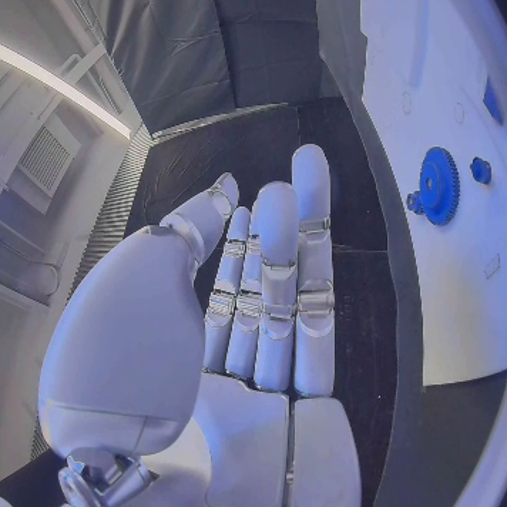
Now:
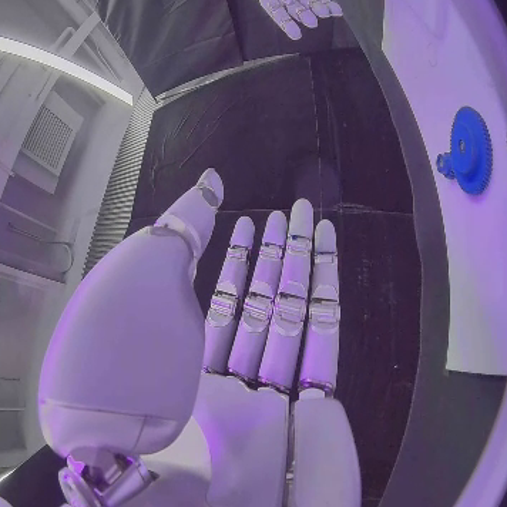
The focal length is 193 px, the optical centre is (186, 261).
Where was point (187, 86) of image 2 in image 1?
[182, 126]
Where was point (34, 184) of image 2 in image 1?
[27, 202]
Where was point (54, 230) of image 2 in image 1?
[43, 250]
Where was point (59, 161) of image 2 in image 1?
[53, 183]
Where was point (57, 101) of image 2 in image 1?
[57, 124]
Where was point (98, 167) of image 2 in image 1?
[91, 195]
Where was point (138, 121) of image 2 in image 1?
[134, 156]
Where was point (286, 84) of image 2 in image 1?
[275, 131]
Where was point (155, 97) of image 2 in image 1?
[152, 134]
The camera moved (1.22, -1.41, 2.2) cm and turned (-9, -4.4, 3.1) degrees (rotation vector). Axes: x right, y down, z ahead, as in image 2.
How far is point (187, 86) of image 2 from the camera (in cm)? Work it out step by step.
Match in image 1: (182, 126)
Lens distortion: too large to triangulate
Depth by eye ≈ 124.0 cm
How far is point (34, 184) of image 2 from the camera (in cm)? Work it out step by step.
Match in image 1: (27, 202)
Lens distortion: too large to triangulate
Depth by eye ≈ 130.3 cm
